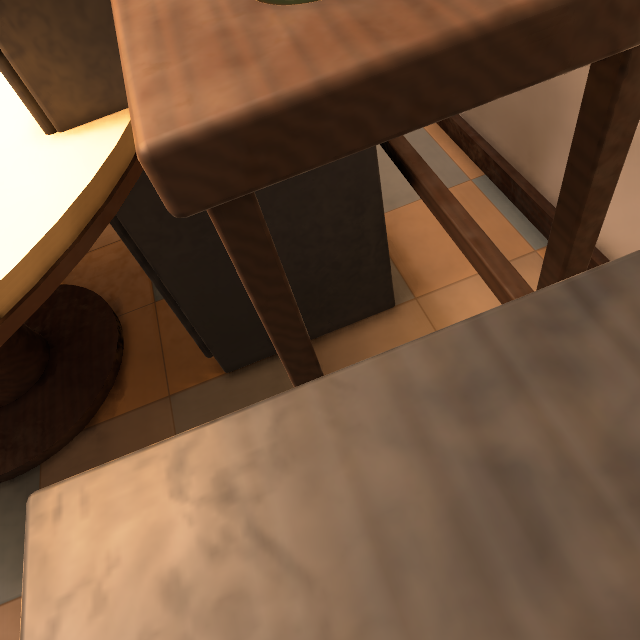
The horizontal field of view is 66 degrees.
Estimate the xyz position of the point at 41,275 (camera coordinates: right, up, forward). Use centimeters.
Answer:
(-34.3, 5.5, 60.9)

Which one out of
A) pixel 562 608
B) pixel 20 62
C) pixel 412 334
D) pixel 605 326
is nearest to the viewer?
pixel 562 608

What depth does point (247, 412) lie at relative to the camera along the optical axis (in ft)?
0.791

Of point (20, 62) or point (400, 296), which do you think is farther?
point (400, 296)

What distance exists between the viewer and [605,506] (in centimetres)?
18.7

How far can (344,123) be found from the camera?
31.8cm

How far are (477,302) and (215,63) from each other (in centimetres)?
109.9

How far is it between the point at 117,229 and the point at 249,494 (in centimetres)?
80.7

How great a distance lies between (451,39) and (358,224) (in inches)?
30.71

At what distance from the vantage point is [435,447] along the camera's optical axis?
213mm

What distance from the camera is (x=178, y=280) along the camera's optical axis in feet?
3.395

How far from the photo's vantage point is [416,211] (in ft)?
5.109

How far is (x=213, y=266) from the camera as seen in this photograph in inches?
40.83

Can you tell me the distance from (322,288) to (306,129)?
886mm

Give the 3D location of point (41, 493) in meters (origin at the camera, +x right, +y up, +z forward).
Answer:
(-0.134, -0.083, 0.237)

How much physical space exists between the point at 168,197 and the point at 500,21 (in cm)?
23.3

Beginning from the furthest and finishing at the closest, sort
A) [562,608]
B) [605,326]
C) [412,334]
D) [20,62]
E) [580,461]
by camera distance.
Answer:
[412,334]
[20,62]
[605,326]
[580,461]
[562,608]

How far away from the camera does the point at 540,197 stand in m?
1.380

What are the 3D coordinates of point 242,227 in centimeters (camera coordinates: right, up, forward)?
(-6.3, 7.5, 40.3)

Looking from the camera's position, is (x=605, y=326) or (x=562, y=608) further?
(x=605, y=326)

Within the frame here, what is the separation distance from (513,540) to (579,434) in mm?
53

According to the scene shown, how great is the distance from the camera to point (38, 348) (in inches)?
55.08
